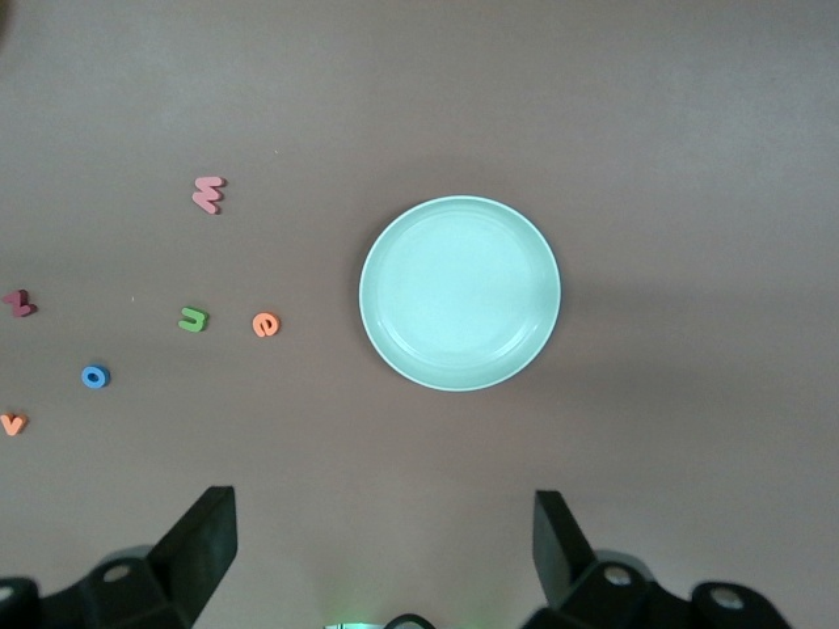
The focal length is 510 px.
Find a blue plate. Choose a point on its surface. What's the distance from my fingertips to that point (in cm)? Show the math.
Where the fingertips would meet: pixel (389, 501), depth ≈ 16.4 cm
Blue plate: pixel (459, 291), depth ≈ 52.1 cm
Forward = object depth - fingertip depth = 52.1 - 16.4 = 35.7 cm
Right of the fingertips ≈ 4.8 cm
Down from the fingertips ≈ -8.5 cm
Straight-line distance = sqrt(forward^2 + right^2 + down^2) = sqrt(35.7^2 + 4.8^2 + (-8.5)^2) = 37.0 cm
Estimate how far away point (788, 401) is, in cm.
56.8
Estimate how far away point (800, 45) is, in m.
0.466
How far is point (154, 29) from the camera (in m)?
0.454
